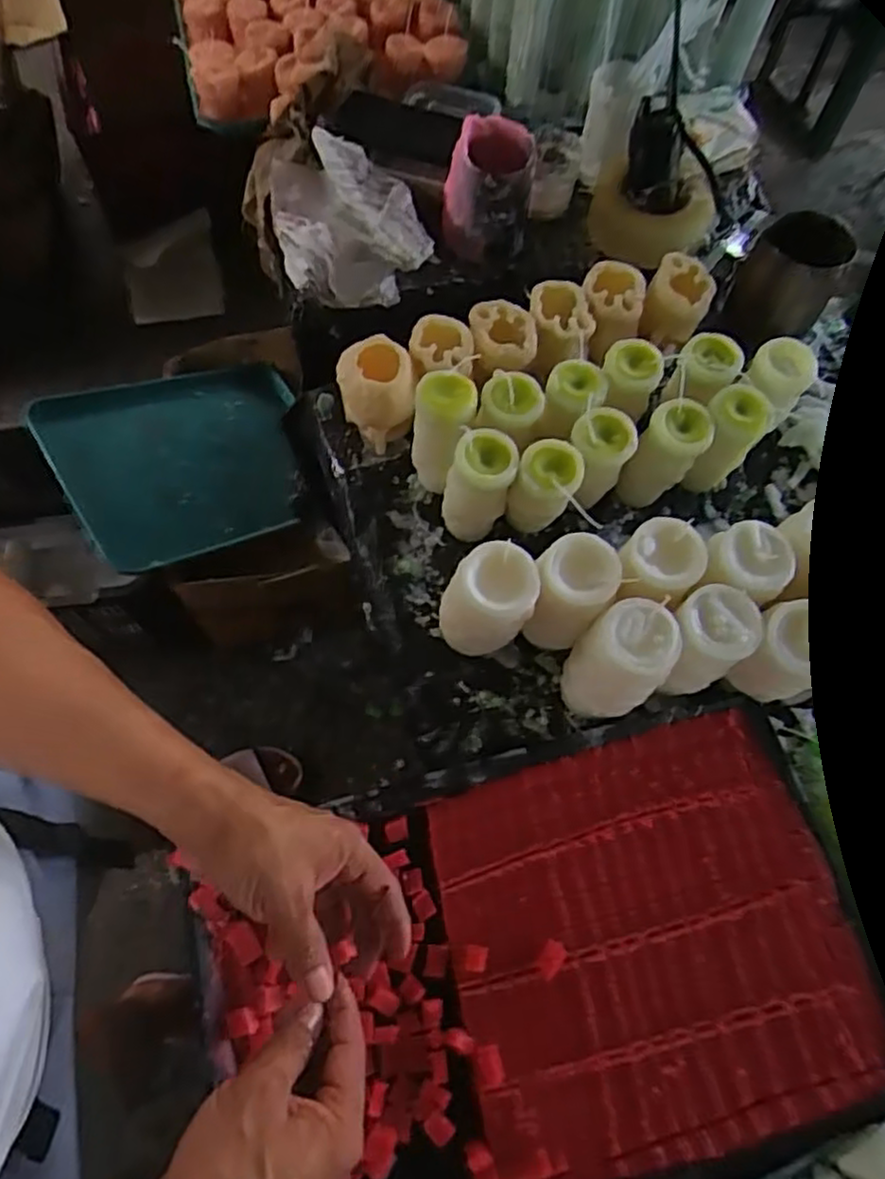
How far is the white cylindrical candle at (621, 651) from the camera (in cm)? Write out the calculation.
Endpoints: (570, 712), (670, 612)
Real span: about 11.1 cm
Apparent span = sqrt((670 - 570)^2 + (712 - 612)^2) = 141 px
Focal length: about 720 px
Distance = focal length * real span / apparent span = 720 * 11.1 / 141 = 56.7 cm
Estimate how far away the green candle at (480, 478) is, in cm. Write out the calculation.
Endpoints: (495, 430), (460, 541)
Real span: about 10.2 cm
Apparent span = sqrt((495 - 460)^2 + (541 - 430)^2) = 116 px
Distance = focal length * real span / apparent span = 720 * 10.2 / 116 = 63.3 cm
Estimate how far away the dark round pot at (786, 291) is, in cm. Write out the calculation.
Endpoints: (832, 217), (742, 348)
Real span: about 16.1 cm
Apparent span = sqrt((832 - 742)^2 + (348 - 217)^2) = 159 px
Distance = focal length * real span / apparent span = 720 * 16.1 / 159 = 72.9 cm
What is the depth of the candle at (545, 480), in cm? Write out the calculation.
Endpoints: (562, 440), (528, 534)
Real span: about 8.6 cm
Apparent span = sqrt((562 - 528)^2 + (534 - 440)^2) = 100 px
Distance = focal length * real span / apparent span = 720 * 8.6 / 100 = 61.9 cm
